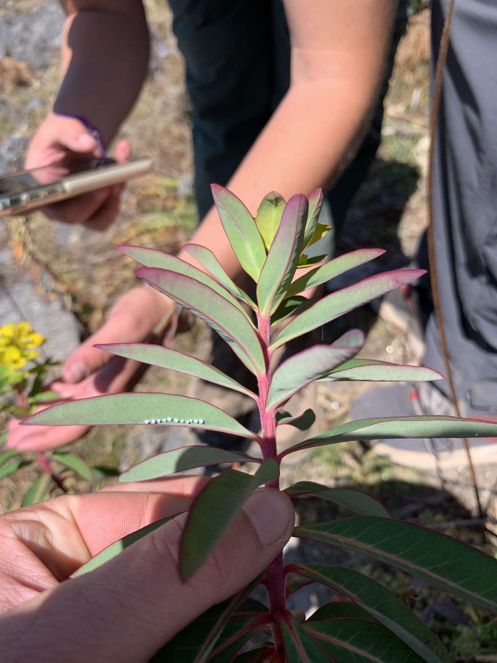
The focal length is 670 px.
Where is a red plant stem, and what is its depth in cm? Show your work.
Location: (270, 451)
Edge pixels: (262, 316), (278, 647)
Apparent span = sqrt((278 - 262)^2 + (647 - 316)^2) = 331 px
Physical span ≈ 9.0 cm
Depth = focal length * physical span / apparent span = 670 * 9.0 / 331 = 18.2 cm
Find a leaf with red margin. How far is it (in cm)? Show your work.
Location: (139, 411)
Edge pixels: (28, 418), (256, 435)
Apparent span = sqrt((256 - 28)^2 + (435 - 418)^2) = 229 px
Physical span ≈ 5.8 cm
Depth = focal length * physical span / apparent span = 670 * 5.8 / 229 = 17.0 cm
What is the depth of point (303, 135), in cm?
24.6
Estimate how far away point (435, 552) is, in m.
0.167
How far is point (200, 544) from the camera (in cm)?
14.3
